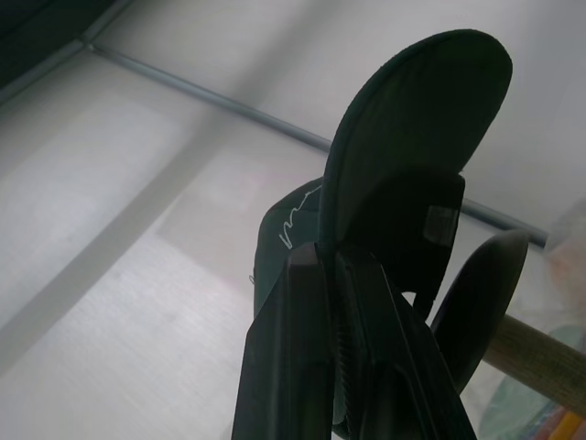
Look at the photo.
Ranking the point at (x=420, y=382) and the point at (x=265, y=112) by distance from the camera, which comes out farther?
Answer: point at (x=265, y=112)
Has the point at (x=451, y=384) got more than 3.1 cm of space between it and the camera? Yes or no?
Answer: Yes.
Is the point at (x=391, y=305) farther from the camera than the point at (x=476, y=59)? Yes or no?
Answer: No.
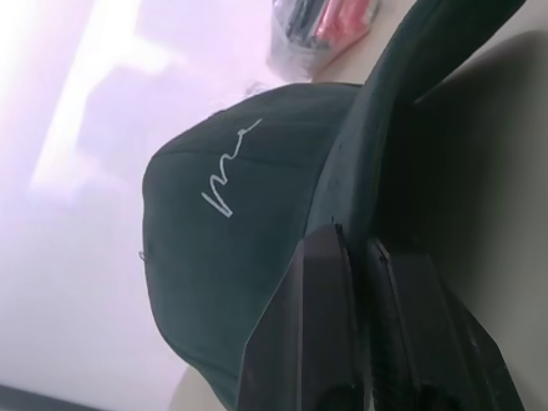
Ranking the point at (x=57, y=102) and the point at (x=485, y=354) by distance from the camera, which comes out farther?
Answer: point at (x=57, y=102)
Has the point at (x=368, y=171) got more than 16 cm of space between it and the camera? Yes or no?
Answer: No.
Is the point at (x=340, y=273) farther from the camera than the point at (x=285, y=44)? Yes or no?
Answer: No.
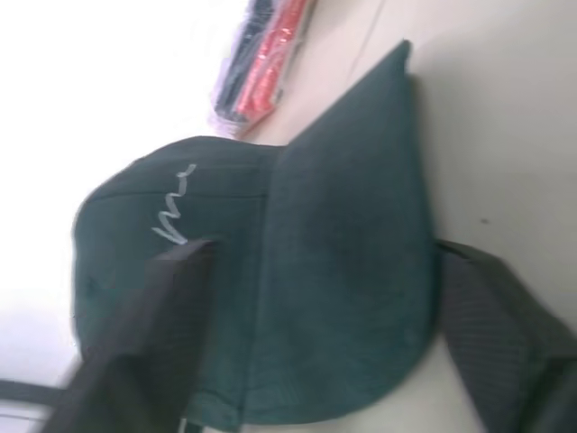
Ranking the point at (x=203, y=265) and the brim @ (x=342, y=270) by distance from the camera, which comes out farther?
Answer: brim @ (x=342, y=270)
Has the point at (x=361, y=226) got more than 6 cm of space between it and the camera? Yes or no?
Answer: Yes.
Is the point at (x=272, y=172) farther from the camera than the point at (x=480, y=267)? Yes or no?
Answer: Yes.
